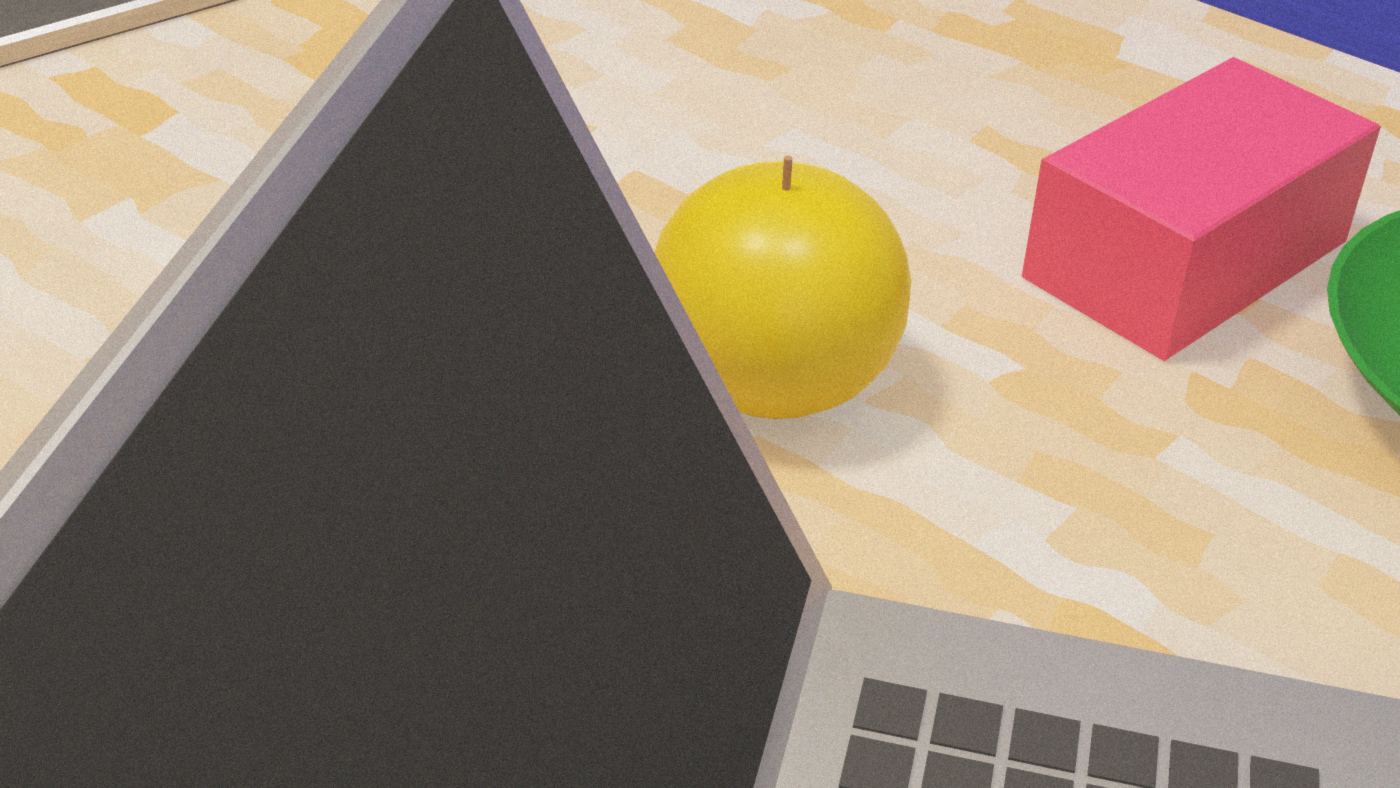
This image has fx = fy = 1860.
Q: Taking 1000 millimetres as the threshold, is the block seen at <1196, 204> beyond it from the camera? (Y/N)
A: N.
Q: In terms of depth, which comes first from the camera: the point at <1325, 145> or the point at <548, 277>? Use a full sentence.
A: For the point at <1325, 145> versus the point at <548, 277>, closer to the camera is the point at <548, 277>.
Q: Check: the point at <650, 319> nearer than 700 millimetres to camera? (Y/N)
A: Y.
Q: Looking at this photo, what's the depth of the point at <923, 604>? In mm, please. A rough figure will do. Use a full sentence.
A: In this image, the depth of the point at <923, 604> is roughly 503 millimetres.
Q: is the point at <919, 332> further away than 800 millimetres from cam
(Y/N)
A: N.
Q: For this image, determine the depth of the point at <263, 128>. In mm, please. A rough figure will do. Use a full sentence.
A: Measured from the camera, the point at <263, 128> is 679 millimetres away.
